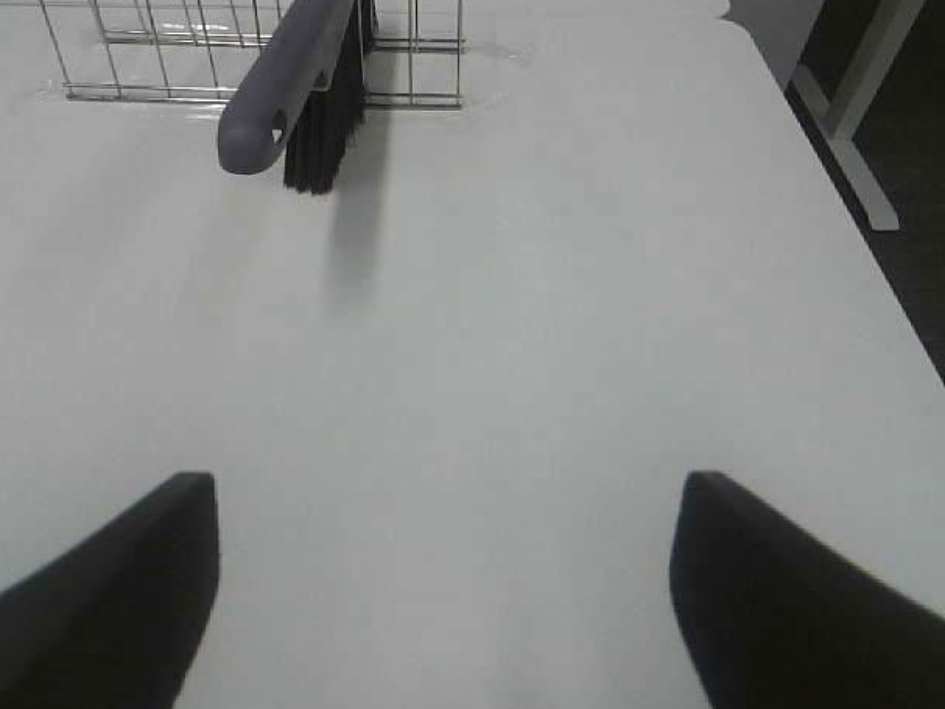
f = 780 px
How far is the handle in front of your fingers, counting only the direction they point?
328mm
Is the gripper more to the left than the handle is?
No
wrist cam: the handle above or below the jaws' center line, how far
54mm up
